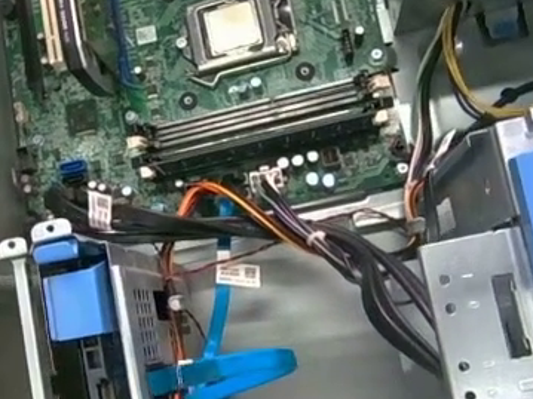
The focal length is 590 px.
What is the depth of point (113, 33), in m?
0.378
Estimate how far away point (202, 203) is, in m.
0.355
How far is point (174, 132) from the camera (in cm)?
37.9
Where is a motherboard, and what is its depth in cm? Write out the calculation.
Position in the image: (193, 37)
Endpoints: (8, 56), (381, 41)
Apparent size = √((381 - 8)² + (56 - 41)²) = 373 px
Actual size ≈ 25.2 cm
Distance = focal length × actual size / apparent size = 590 × 25.2 / 373 = 39.9 cm
